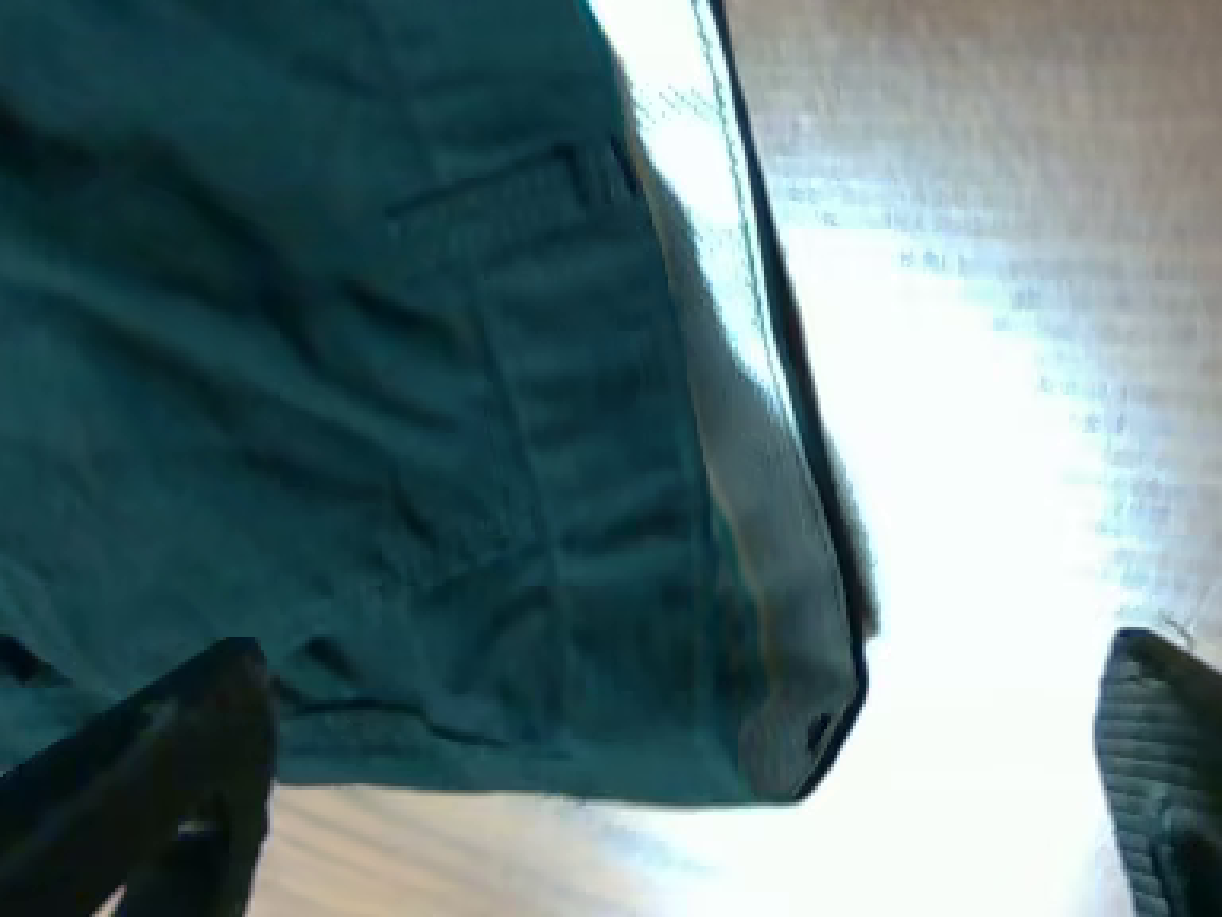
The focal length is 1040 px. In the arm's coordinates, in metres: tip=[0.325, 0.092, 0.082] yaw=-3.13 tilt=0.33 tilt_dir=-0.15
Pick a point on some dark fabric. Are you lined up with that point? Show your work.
Dark fabric: at (173, 342)
Spot straight below the gripper: (857, 348)
Gap right in the picture: about -0.139 m
Gap up in the picture: about -0.012 m
Picture right, in the arm's axes = (cos(yaw), sin(yaw)) = (cos(-3.13), sin(-3.13)) = (-1.000, -0.012)
Picture up, in the arm's axes = (-sin(yaw), cos(yaw)) = (0.012, -1.000)
Move = gap right * picture right + gap up * picture up = -0.139 * (-1.000, -0.012) + (-0.012) * (0.012, -1.000) = (0.139, 0.014) m
Target = tip + move = (0.325, 0.092) + (0.139, 0.014) = (0.464, 0.106) m
Distance to move = sqrt(0.139^2 + 0.014^2) = 0.140 m
Lined up (within 0.02 m)? 0.140 >= 0.02, so no
